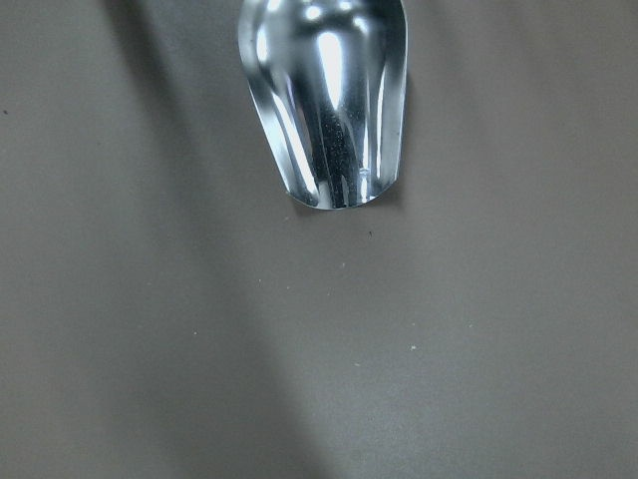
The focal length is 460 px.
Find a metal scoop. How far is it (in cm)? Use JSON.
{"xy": [324, 60], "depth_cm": 27.3}
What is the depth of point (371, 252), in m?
0.301
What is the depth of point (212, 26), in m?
0.301
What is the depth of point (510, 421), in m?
0.301
